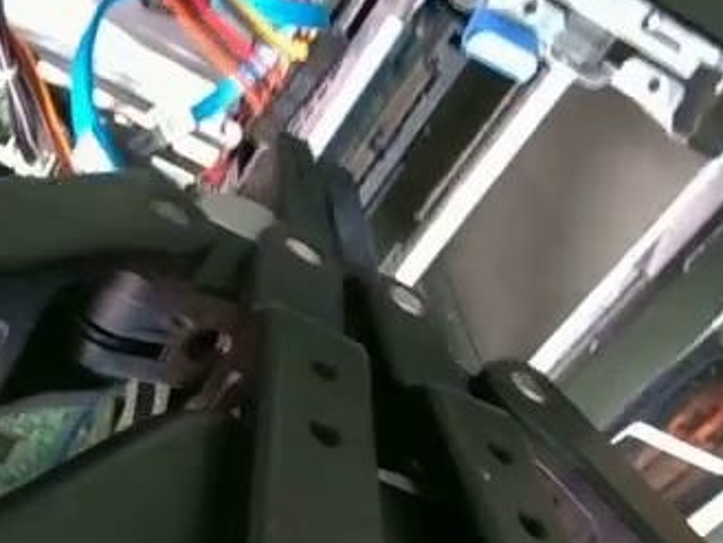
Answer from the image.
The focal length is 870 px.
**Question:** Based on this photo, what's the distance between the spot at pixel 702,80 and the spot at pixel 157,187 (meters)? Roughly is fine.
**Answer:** 0.14 meters

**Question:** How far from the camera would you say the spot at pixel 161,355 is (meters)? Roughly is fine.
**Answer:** The camera is 0.11 meters from the spot at pixel 161,355.

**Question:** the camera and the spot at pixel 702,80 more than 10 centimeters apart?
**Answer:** yes

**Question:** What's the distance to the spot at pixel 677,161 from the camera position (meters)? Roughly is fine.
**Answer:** Somewhere near 0.25 meters.

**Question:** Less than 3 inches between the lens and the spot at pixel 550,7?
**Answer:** no

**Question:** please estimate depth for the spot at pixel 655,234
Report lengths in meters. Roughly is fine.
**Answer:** The depth is 0.22 meters.

